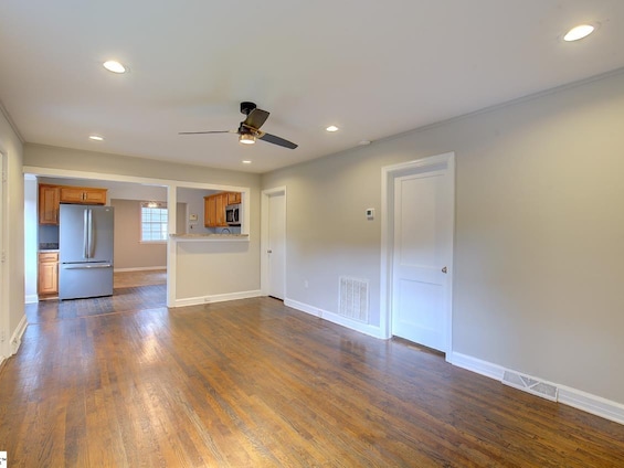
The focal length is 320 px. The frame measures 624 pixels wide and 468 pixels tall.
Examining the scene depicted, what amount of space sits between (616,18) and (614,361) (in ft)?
7.43

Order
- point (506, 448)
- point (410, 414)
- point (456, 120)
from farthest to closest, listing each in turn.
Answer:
point (456, 120), point (410, 414), point (506, 448)

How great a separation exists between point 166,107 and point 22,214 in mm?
2980

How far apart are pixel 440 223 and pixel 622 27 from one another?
2.08 meters

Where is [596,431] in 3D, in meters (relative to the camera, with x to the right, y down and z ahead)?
(1.96, 1.36, 2.24)

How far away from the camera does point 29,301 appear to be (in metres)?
5.88

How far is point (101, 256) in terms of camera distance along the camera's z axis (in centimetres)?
639

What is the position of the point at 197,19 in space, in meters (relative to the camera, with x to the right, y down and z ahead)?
(-0.65, -1.22, 1.83)

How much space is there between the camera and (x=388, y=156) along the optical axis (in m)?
4.07

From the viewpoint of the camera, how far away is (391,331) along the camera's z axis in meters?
4.17

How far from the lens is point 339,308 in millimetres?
4777

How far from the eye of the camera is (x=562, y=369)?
103 inches

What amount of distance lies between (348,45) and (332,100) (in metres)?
0.88

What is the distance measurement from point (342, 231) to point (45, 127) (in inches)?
152

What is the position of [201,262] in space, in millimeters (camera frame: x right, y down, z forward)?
(-2024, 516, 5908)

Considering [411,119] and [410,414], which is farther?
[411,119]

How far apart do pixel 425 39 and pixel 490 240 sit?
1.92 meters

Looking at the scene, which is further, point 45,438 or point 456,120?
point 456,120

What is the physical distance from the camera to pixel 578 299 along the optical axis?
100 inches

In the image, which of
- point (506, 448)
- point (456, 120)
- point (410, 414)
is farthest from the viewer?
point (456, 120)

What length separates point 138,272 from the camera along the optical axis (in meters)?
9.81

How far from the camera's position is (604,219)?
95.6 inches

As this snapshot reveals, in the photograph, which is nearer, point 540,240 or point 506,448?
point 506,448
